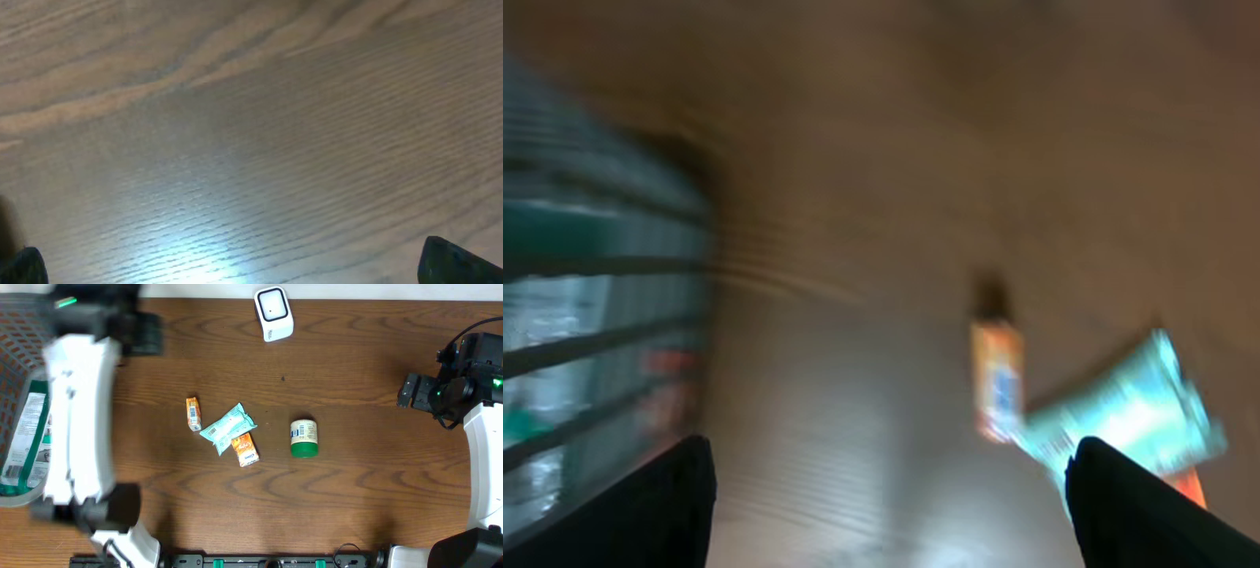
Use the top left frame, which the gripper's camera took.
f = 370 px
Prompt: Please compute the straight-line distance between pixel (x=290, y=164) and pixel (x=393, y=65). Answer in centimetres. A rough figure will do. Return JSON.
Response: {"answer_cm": 10}

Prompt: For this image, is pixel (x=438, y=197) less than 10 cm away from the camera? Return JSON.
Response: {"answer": false}

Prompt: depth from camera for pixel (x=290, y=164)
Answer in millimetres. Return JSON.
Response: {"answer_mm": 281}

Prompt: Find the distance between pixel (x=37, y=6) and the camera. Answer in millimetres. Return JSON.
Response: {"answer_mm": 272}

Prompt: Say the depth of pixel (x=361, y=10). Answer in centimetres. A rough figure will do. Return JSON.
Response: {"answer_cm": 27}

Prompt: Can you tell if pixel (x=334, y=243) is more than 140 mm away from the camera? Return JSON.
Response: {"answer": true}

